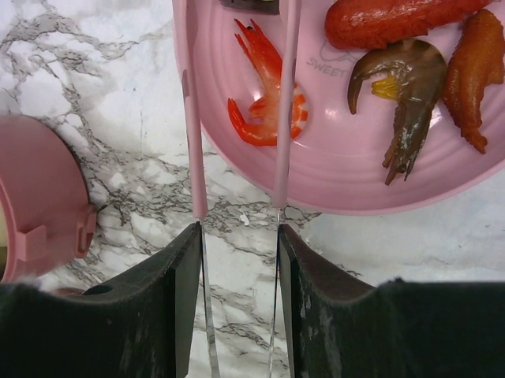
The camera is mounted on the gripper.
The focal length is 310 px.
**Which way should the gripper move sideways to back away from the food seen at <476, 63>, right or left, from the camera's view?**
left

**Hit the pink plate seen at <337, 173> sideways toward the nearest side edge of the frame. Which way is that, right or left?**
right

